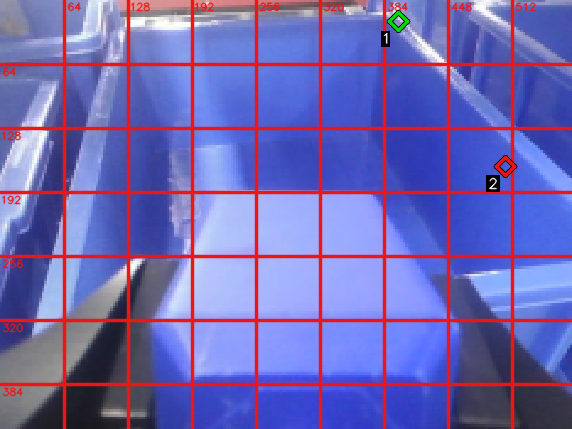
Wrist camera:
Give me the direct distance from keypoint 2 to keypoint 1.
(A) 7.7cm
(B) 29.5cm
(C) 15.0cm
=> (B)
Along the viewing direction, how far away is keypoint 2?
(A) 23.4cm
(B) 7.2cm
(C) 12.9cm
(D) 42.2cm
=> (D)
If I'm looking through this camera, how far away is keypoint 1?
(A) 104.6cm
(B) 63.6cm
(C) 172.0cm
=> (B)
